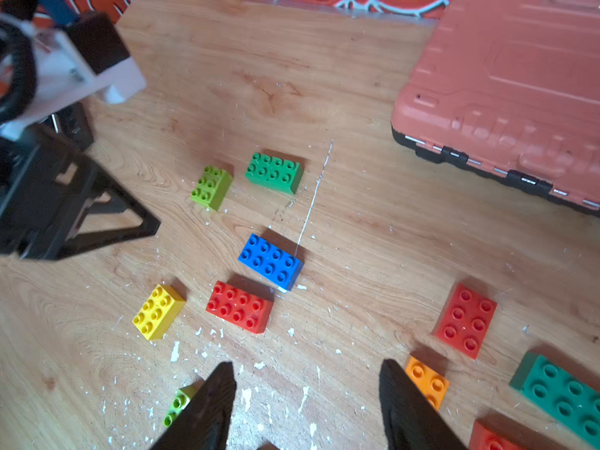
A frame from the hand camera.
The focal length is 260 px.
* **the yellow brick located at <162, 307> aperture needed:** 36 millimeters
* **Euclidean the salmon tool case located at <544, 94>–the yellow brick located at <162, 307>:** 414 millimeters
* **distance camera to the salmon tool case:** 219 millimeters
